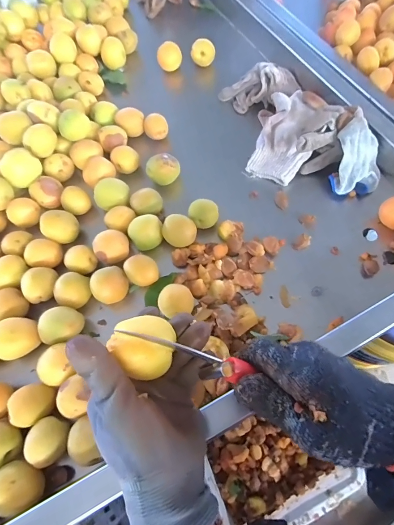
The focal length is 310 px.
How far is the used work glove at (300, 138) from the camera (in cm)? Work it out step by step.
Edge pixels: (309, 91), (276, 183)
Actual span ≈ 14.1 cm
Span in pixels = √((309 - 276)² + (183 - 91)²) = 98 px
Depth = focal length · actual span / span in pixels = 310 · 14.1 / 98 = 44.6 cm
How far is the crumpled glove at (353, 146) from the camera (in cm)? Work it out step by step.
Edge pixels: (357, 107), (361, 194)
Actual span ≈ 12.0 cm
Span in pixels = √((361 - 357)² + (194 - 107)²) = 87 px
Depth = focal length · actual span / span in pixels = 310 · 12.0 / 87 = 42.8 cm
